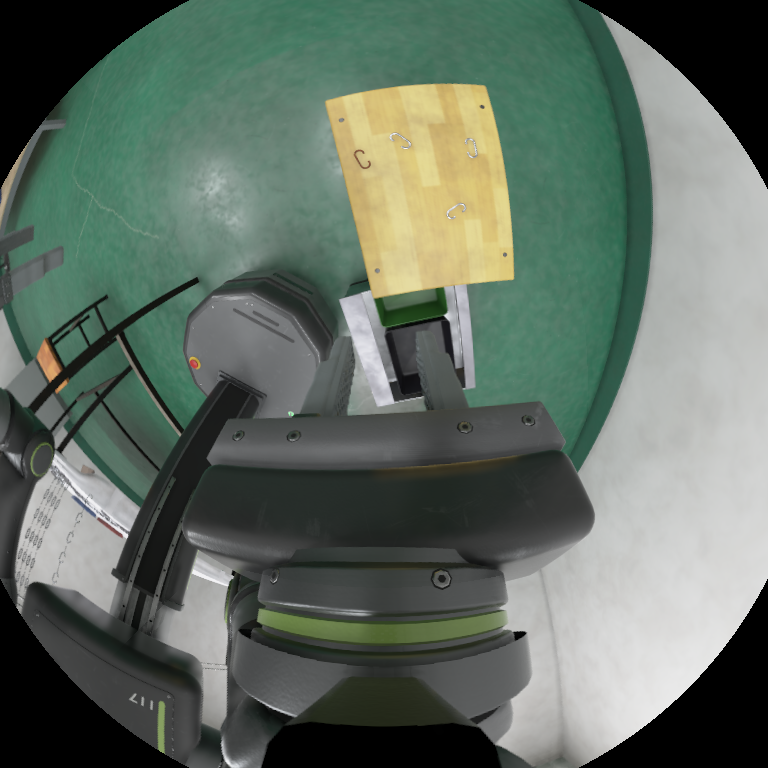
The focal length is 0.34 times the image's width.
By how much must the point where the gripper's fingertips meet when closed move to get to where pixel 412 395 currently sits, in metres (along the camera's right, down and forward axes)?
(0.099, 0.063, 0.737)

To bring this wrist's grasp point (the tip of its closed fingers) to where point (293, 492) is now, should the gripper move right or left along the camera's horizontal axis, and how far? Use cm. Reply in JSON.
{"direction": "left", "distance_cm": 2.3}

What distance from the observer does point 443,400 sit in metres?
0.100

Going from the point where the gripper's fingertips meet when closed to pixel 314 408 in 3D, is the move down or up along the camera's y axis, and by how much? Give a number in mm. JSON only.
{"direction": "down", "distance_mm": 33}

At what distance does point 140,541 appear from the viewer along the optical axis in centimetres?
28.1

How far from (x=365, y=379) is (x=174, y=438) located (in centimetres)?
145.4

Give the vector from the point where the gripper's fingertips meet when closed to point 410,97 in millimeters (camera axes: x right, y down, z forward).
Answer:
(37, -378, 38)

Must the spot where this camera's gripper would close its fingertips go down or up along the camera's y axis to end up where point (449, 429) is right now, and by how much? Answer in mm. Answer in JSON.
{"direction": "down", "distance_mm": 36}

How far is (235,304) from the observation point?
58.4 cm

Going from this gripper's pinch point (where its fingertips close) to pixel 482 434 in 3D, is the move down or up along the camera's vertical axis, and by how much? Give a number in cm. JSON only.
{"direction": "down", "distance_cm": 3.7}

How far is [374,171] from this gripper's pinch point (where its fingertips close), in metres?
0.298

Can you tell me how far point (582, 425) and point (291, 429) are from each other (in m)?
1.711

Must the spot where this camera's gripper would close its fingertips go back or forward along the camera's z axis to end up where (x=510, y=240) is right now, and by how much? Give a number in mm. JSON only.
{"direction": "forward", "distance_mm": 168}

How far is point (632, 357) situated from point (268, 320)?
1.418m

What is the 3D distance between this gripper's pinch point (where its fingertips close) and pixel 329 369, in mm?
48

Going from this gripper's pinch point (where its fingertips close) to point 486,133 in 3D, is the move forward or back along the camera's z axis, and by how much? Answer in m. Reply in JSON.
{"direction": "forward", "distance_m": 0.066}

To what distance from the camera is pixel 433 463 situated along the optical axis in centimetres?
6.4

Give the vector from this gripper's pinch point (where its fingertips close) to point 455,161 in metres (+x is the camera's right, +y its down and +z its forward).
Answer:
(0.101, -0.293, 0.101)

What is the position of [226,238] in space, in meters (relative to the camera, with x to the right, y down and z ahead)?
(-0.548, -0.506, 0.688)

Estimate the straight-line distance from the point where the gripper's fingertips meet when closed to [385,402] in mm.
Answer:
734
